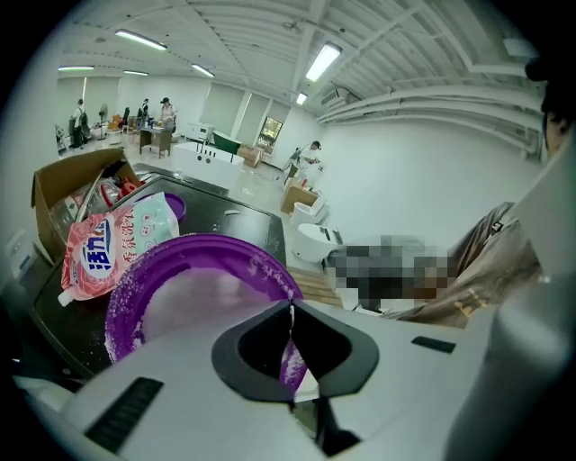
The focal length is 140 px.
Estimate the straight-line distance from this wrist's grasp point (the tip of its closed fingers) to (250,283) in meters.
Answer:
0.080

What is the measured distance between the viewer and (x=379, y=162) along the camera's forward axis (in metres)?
1.650

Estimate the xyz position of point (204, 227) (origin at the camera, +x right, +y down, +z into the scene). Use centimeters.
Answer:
(-22.5, -1.4, 33.5)

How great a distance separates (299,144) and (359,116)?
2.367 meters

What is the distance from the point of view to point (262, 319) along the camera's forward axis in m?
0.072

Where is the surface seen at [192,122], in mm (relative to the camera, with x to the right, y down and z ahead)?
(-3221, -3741, 3239)

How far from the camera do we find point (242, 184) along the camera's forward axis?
3003mm

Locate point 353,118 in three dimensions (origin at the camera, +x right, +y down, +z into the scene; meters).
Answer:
(1.513, -2.639, 2.396)

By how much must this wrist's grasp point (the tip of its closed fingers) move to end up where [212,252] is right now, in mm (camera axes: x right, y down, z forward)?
(-93, -31, 33)

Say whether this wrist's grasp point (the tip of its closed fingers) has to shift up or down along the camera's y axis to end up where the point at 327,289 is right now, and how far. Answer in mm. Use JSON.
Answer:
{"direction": "down", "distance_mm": 628}

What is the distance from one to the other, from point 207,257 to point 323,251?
1.712 m

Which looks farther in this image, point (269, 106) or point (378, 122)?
point (269, 106)

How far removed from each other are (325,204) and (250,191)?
65.17 inches

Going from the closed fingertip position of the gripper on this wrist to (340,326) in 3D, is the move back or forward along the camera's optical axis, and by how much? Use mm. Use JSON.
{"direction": "back", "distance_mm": 49}

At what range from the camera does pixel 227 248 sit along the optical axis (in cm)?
14.6

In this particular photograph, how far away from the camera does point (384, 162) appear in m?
1.559

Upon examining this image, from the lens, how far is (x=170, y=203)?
323mm

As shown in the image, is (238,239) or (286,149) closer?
(238,239)

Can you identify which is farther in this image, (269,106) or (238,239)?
(269,106)

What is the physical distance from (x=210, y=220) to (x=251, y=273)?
283 mm

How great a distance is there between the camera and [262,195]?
2950 mm

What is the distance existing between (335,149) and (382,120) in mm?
1396

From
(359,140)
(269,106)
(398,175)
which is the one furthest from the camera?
(269,106)

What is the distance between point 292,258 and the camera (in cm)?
178.7

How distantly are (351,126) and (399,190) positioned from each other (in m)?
2.404

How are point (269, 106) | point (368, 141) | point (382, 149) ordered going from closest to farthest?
point (382, 149) < point (368, 141) < point (269, 106)

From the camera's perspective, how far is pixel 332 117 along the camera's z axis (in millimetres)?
2879
